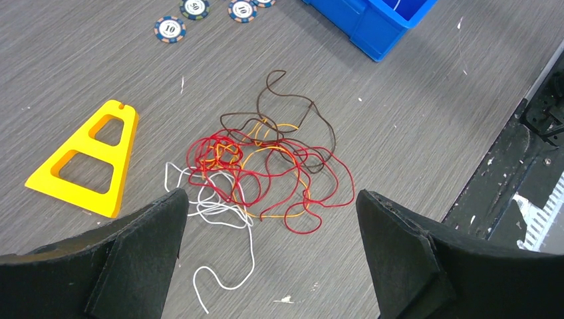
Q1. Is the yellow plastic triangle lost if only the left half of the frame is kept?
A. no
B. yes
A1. A

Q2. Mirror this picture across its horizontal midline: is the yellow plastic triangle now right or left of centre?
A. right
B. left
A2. B

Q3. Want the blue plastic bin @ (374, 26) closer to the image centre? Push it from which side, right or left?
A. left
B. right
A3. B

